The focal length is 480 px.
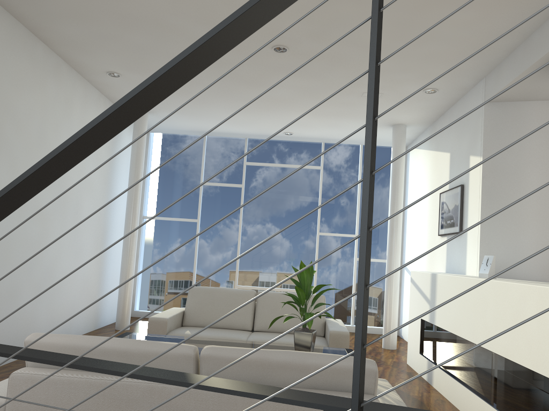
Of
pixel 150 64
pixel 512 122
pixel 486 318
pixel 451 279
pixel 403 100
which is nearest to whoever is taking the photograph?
pixel 403 100

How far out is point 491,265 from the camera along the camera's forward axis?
311 cm

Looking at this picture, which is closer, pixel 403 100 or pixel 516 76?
pixel 403 100

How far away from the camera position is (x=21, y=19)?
10.7 feet

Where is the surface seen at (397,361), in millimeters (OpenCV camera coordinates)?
(1134, 1326, 4380)

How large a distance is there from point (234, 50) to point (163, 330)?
7.33 ft

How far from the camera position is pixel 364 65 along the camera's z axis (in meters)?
3.65

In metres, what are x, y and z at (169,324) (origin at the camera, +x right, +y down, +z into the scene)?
(-0.85, 0.86, 3.84)

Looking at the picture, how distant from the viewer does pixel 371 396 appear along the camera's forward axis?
1.61 meters

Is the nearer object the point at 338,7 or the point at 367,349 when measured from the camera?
the point at 338,7

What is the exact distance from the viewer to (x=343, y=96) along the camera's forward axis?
439cm

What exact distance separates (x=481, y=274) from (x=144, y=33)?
2853 mm

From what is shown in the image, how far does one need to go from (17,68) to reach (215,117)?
233 cm

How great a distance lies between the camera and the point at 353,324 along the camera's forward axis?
6001 mm

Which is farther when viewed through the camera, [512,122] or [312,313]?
[512,122]

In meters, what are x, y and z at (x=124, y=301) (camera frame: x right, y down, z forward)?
(-1.60, 0.89, 5.07)

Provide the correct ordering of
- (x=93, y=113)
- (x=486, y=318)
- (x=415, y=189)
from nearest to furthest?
(x=486, y=318) → (x=93, y=113) → (x=415, y=189)

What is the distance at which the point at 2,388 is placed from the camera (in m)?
1.76

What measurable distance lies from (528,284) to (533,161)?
5.48 ft

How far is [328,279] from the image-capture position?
6082 millimetres

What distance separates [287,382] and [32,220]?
279 centimetres

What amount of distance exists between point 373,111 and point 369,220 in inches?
5.0

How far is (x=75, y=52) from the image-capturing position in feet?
12.4
